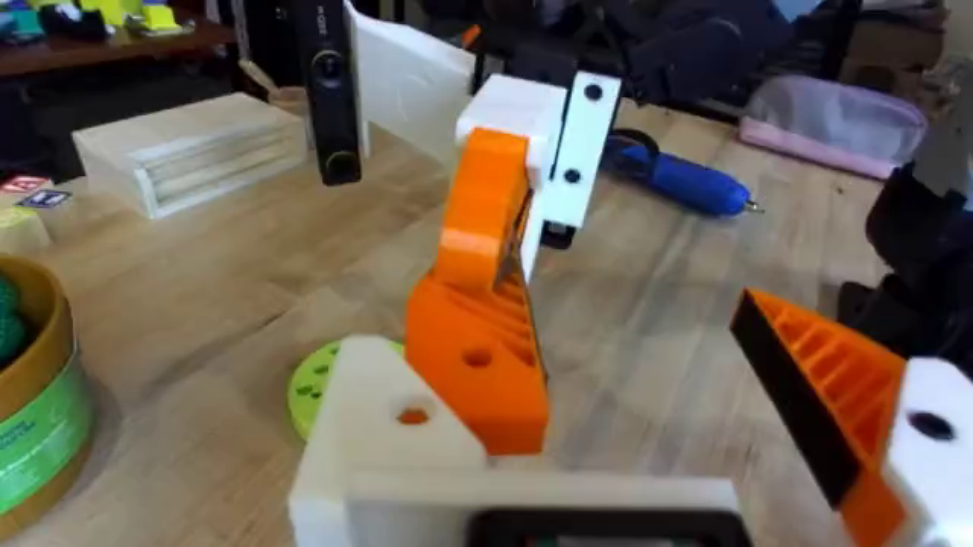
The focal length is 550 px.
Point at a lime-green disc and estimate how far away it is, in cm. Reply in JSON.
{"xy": [312, 373], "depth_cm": 36.4}
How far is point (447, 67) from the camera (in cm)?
28.2
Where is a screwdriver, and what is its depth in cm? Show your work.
Location: (690, 183)
Opposite edges: (673, 199), (691, 162)
Span in pixels = sqrt((691 - 673)**2 + (199 - 162)**2) = 41 px
True span ~ 4.5 cm
Distance from the camera = focal length * true span / span in pixels = 550 * 4.5 / 41 = 60.4 cm
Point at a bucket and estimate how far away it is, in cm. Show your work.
Location: (46, 397)
Opposite edges: (47, 271), (47, 511)
Span in pixels = 511 - 271 = 240 px
True span ~ 12.7 cm
Distance from the camera = focal length * true span / span in pixels = 550 * 12.7 / 240 = 29.1 cm
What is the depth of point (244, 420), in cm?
35.2
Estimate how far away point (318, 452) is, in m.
0.099
